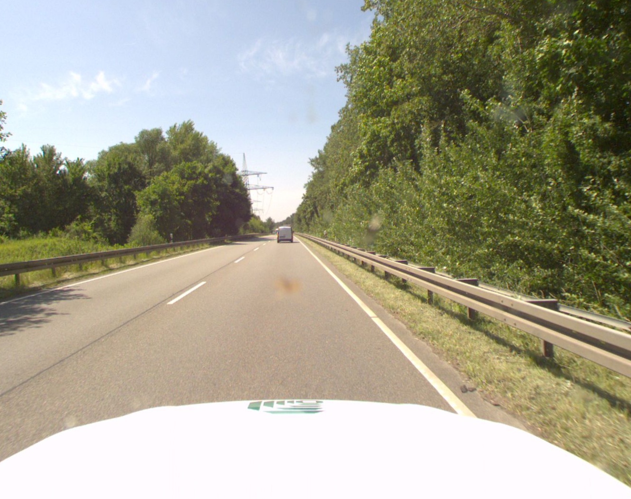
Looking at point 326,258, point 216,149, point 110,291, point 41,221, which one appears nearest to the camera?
point 110,291

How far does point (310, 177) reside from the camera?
71976 mm

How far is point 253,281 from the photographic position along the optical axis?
13.5 m

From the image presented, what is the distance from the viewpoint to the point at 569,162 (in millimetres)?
9824

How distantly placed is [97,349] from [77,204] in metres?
55.3

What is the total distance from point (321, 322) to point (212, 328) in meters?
1.74

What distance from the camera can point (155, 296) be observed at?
10606 millimetres

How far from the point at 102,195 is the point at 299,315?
53500 millimetres

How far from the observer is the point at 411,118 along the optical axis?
1757 centimetres

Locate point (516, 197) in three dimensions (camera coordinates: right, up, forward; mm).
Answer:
(3603, 955, 8710)

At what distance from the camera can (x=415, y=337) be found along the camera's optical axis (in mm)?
6434

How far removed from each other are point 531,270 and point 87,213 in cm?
5758

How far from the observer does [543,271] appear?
866cm

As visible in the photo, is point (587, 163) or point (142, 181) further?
point (142, 181)

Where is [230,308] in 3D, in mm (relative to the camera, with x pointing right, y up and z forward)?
(-1651, -1111, 8812)

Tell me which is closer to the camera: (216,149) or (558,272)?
(558,272)

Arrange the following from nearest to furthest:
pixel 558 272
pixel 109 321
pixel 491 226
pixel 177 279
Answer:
pixel 109 321
pixel 558 272
pixel 491 226
pixel 177 279

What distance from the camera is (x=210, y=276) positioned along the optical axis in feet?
49.3

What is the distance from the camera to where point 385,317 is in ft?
25.6

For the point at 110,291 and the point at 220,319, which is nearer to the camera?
the point at 220,319

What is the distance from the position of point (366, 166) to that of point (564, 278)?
17.0m

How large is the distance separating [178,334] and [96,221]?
55.1 m

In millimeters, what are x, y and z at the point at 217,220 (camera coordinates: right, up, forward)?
(-14507, 4146, 66733)
